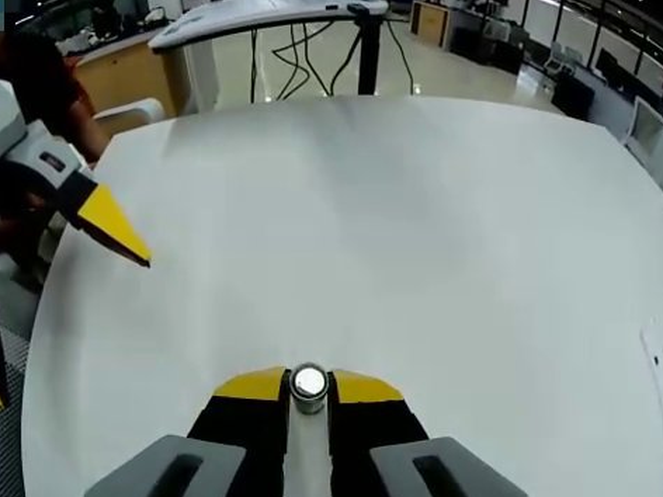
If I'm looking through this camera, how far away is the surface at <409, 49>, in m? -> ~3.551 m
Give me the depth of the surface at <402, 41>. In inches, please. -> ~155.4 in
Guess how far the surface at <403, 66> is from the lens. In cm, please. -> ~292.4 cm
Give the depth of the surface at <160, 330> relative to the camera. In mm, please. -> ~169 mm
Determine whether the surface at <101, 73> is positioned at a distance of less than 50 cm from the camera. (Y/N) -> N
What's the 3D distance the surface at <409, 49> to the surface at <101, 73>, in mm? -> ~3945 mm
